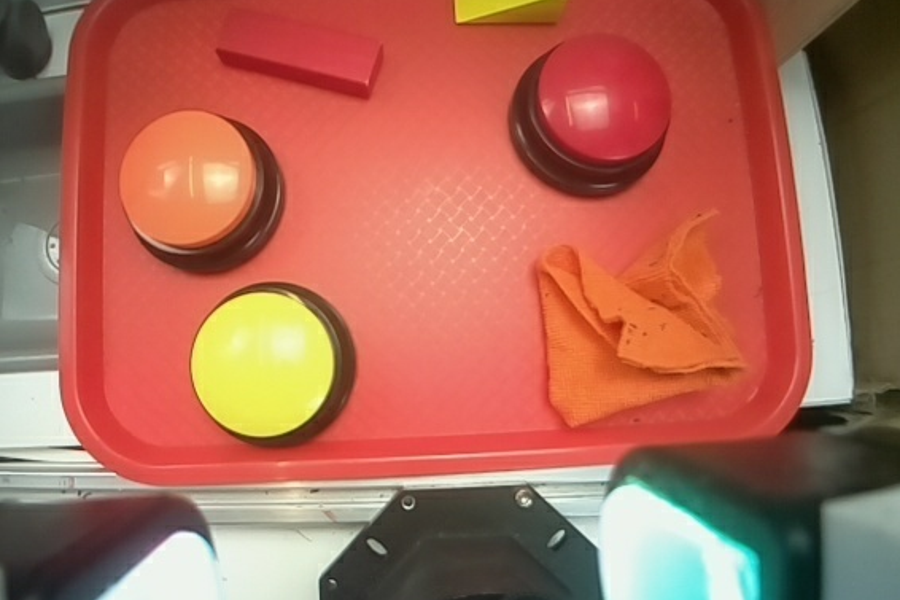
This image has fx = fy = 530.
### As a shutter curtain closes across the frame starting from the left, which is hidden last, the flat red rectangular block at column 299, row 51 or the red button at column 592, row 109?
The red button

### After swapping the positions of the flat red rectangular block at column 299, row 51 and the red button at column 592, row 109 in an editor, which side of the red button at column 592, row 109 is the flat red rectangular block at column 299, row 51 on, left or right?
Right

